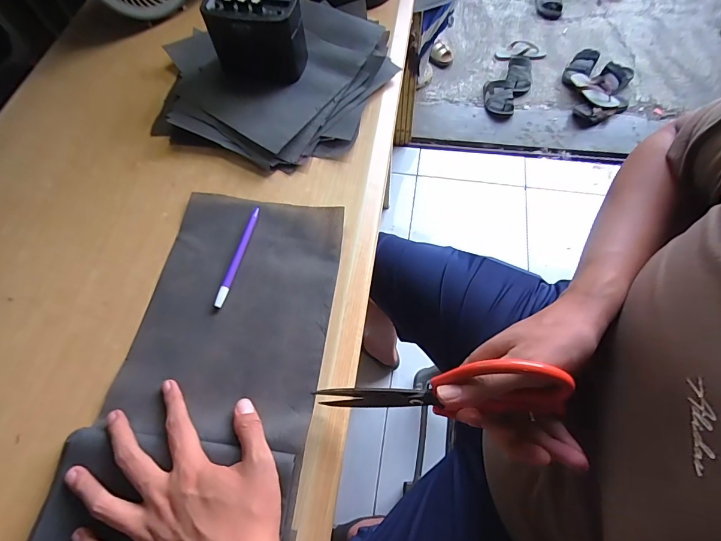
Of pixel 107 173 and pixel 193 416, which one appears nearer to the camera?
pixel 193 416

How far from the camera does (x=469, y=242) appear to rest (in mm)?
1535

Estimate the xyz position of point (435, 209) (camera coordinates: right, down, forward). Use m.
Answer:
(0.299, -0.246, 1.503)

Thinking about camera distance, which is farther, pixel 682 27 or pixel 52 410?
pixel 682 27

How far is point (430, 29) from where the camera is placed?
1.418 metres

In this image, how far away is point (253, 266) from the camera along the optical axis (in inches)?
17.33

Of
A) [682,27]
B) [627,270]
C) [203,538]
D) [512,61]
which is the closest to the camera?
[203,538]

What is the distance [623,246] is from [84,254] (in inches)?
22.48

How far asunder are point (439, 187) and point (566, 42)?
1.125 metres

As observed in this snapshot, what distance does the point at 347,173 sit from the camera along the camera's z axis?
49.8 centimetres

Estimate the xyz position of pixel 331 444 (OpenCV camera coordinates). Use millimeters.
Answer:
(-28, 169, 362)

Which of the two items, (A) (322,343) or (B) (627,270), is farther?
(A) (322,343)

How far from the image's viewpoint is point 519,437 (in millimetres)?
306

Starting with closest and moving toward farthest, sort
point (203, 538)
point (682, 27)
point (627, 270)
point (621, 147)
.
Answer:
1. point (203, 538)
2. point (627, 270)
3. point (621, 147)
4. point (682, 27)

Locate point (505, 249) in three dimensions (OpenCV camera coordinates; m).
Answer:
(0.585, -0.083, 1.512)

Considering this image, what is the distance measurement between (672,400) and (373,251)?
0.304 meters

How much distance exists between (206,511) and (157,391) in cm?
14.3

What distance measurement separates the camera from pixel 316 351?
1.291 ft

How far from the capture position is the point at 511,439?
307 mm

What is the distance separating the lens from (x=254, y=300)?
417 mm

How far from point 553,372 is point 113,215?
51.8 cm

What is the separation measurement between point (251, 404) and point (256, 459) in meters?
0.065

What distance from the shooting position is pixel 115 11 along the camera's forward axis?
24.01 inches
